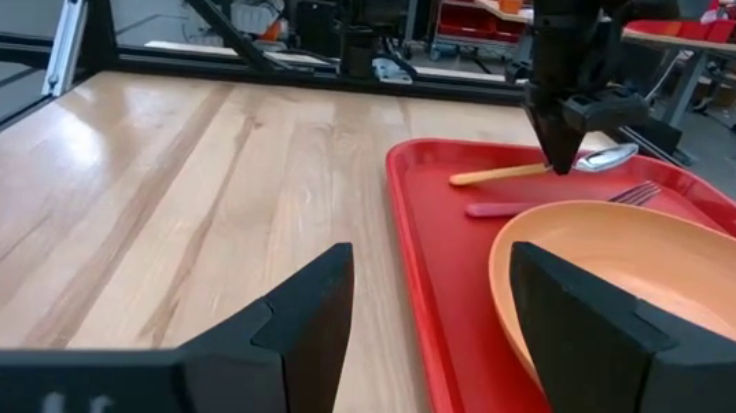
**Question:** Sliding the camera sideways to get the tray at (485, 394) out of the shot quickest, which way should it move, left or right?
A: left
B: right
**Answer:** A: left

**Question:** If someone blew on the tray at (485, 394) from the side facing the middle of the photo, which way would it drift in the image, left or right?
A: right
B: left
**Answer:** A: right

